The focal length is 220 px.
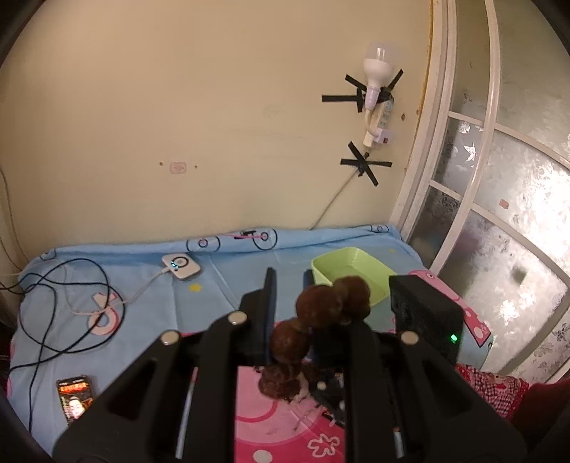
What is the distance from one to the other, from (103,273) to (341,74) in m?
0.732

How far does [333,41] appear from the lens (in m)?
0.391

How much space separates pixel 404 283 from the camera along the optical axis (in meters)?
0.151

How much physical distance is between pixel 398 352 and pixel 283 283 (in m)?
0.419

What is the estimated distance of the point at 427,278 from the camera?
55.4 centimetres

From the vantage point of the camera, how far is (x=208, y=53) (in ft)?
1.045

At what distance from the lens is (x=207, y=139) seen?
1.353ft

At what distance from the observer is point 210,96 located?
370 mm

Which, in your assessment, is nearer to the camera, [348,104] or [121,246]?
[121,246]

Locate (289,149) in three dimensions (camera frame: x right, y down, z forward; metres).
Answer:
(0.008, -0.185, 0.503)

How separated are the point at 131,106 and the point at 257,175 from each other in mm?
329

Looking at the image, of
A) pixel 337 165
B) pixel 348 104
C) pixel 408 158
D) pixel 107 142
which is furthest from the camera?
pixel 408 158

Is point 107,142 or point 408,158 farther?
point 408,158

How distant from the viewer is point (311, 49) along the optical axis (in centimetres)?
38.9

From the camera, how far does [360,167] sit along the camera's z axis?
0.618 m

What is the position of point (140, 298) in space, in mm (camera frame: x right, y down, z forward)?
(-279, 137, 339)

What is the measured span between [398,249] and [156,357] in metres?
0.773

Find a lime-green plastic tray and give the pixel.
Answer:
(351, 270)
